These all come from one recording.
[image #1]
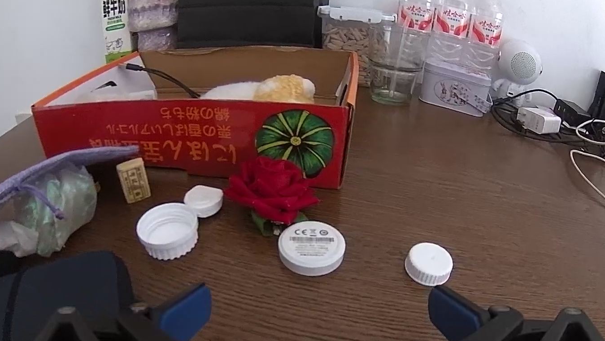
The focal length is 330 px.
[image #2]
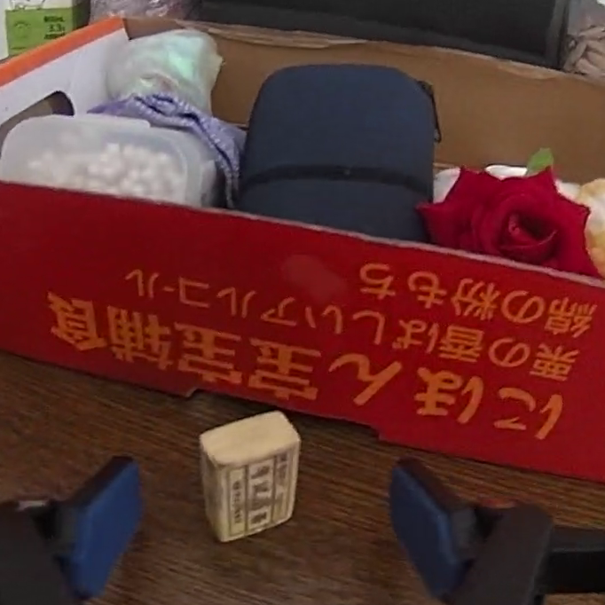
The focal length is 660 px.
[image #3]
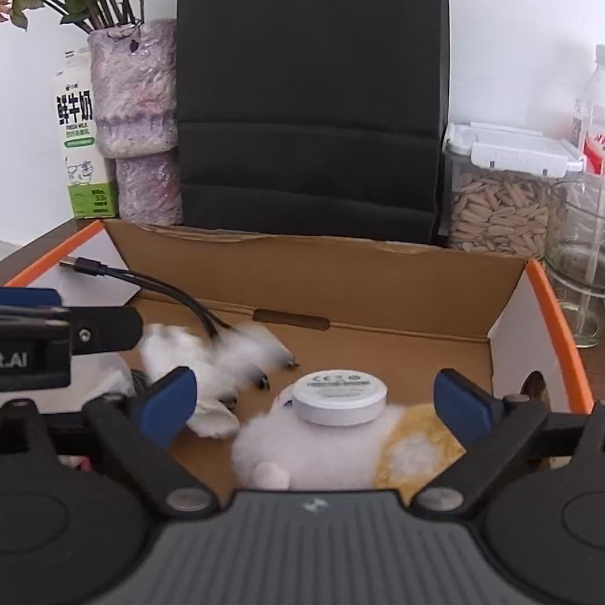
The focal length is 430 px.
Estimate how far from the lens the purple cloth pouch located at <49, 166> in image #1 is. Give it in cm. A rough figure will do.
16 cm
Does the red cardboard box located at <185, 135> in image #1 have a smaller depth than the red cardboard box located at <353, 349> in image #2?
no
